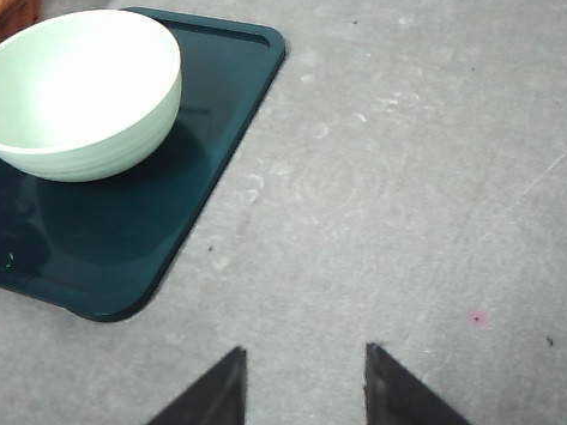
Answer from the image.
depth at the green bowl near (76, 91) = 0.394 metres
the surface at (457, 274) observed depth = 0.302 metres
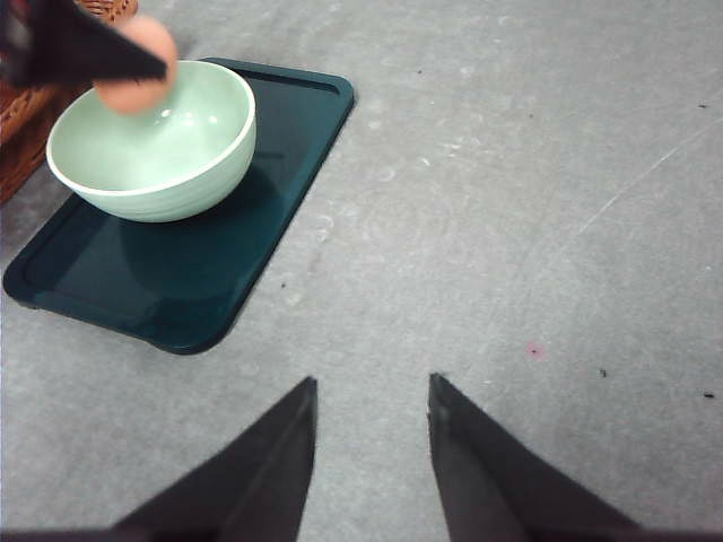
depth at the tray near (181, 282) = 0.328 metres
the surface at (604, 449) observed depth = 0.258 metres
